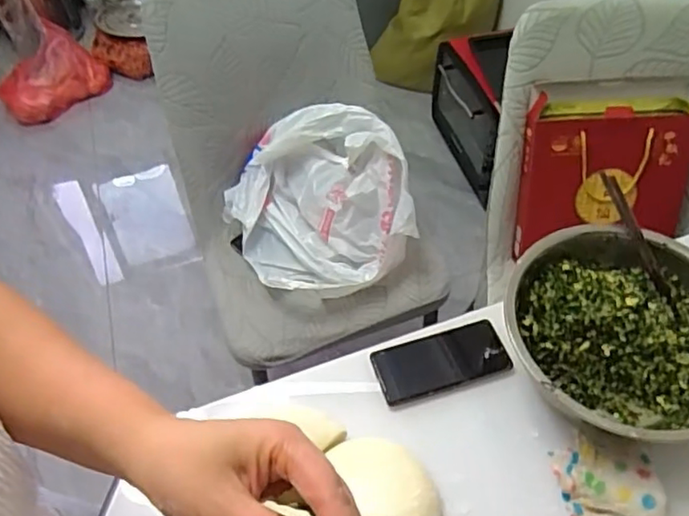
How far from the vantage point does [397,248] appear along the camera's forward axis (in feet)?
3.757

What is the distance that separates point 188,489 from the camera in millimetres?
298

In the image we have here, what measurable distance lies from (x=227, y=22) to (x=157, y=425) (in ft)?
3.285

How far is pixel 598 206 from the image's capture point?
1099 millimetres

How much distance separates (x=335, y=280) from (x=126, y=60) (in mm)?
1841

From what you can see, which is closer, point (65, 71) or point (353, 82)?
point (353, 82)

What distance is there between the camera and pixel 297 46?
1.185 meters

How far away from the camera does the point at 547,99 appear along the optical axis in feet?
3.403

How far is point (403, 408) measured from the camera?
717 millimetres

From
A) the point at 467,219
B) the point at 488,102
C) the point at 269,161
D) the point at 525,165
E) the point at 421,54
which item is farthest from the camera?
the point at 421,54

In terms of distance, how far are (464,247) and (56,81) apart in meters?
1.678

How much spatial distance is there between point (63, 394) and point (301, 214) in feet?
2.958

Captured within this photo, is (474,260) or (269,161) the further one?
(474,260)

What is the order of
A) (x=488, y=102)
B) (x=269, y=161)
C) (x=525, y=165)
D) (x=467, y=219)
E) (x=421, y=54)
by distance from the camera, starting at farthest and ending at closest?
(x=421, y=54), (x=467, y=219), (x=488, y=102), (x=269, y=161), (x=525, y=165)

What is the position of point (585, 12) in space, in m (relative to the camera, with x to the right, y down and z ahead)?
(0.403, -0.410, 1.019)

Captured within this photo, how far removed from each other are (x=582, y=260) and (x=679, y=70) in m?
0.499

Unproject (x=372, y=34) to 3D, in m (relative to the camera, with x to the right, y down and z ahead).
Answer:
(0.113, -0.901, 2.463)

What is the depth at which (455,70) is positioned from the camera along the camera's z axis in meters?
1.939

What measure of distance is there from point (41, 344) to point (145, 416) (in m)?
0.090

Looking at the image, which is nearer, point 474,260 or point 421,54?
point 474,260

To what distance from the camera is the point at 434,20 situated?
2132 millimetres

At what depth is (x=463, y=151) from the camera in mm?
2011

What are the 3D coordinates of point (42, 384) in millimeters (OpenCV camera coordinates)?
(-170, 71, 345)
